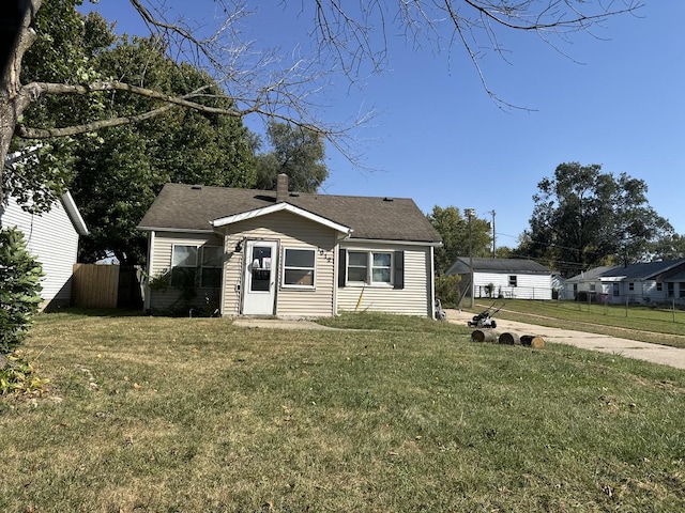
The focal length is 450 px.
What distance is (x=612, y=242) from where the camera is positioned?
61.2 m

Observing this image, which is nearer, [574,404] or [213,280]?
[574,404]

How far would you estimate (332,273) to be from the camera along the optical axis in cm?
1316

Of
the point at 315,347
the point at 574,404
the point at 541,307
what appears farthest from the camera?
the point at 541,307

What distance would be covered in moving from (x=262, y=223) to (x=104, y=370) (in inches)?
299

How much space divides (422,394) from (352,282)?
1037 centimetres

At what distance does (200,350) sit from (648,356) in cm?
854

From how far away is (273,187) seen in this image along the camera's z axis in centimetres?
3334

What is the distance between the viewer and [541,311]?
27562 millimetres

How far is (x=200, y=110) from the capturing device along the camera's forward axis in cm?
534

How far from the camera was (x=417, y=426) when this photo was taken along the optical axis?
407cm

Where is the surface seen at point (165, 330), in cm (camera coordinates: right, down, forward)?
(-365, 153, 936)

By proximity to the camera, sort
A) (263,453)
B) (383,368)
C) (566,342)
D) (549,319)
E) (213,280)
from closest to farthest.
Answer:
(263,453), (383,368), (566,342), (213,280), (549,319)

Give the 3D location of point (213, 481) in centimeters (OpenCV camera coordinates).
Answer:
(-84, 147, 296)

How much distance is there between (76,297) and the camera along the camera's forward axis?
662 inches

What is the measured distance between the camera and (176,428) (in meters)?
3.88

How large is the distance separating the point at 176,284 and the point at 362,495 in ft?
39.9

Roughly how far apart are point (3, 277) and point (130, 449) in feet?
9.28

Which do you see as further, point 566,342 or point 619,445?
point 566,342

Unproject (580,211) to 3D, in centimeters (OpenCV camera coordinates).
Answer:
(3235, -618, 6162)

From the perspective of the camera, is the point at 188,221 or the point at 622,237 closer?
the point at 188,221

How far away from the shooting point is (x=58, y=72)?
25.0 feet

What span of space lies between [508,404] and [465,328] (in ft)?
26.4
